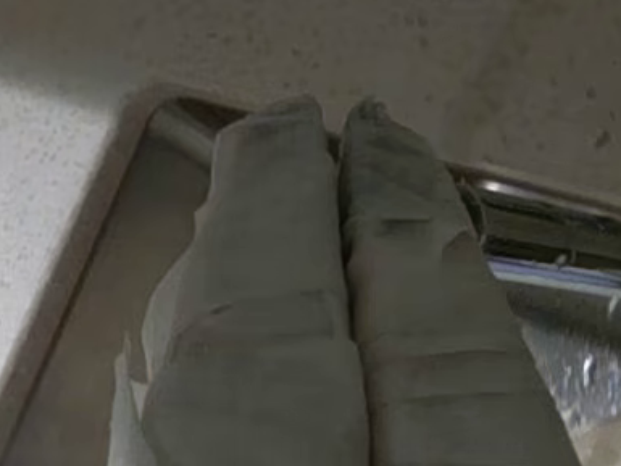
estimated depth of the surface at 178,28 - 35 centimeters
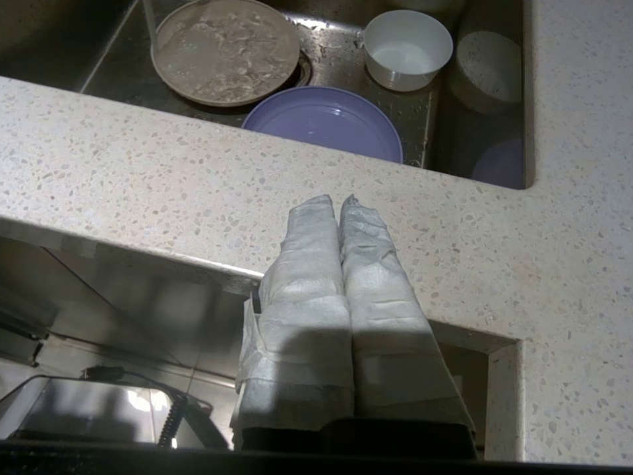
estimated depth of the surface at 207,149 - 27 centimeters
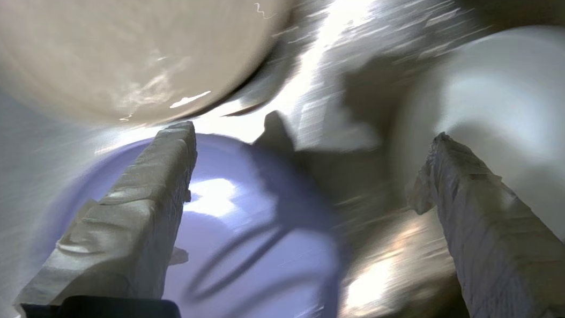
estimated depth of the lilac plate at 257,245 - 23 centimeters
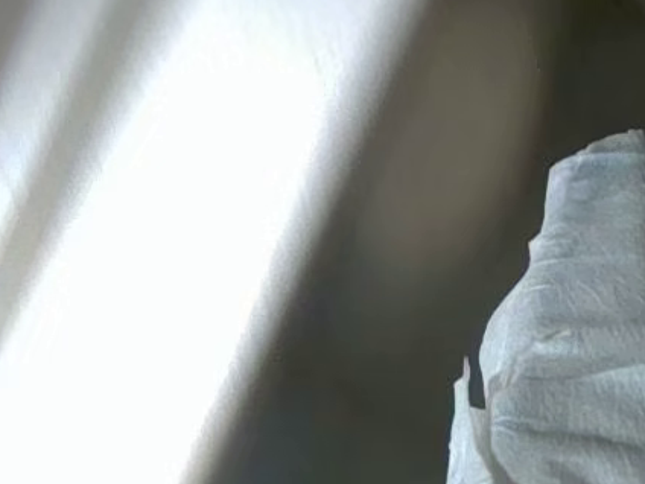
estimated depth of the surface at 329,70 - 43 centimeters
